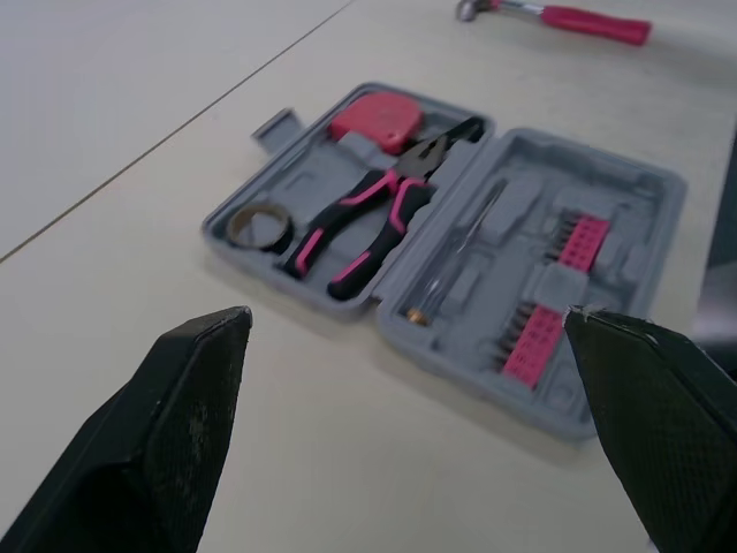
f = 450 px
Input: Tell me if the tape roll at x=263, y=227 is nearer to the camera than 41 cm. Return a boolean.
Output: true
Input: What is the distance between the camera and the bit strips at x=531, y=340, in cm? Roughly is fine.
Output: approximately 22 cm
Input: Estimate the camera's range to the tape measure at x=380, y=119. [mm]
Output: approximately 333 mm
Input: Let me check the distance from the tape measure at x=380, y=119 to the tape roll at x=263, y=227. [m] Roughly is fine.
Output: approximately 0.12 m
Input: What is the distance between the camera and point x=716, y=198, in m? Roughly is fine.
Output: approximately 0.29 m
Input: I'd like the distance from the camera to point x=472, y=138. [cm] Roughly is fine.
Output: approximately 33 cm
